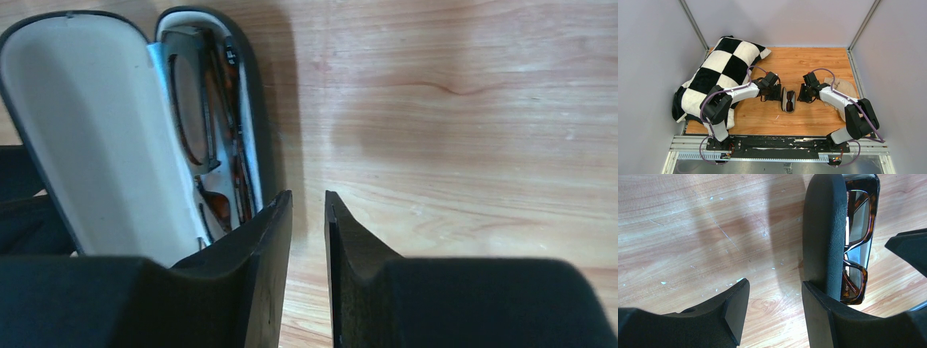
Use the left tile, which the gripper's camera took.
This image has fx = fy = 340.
Determine whether the open case at pixel (81,123) or the sunglasses at pixel (218,155) is closer to the gripper's fingertip.
the sunglasses
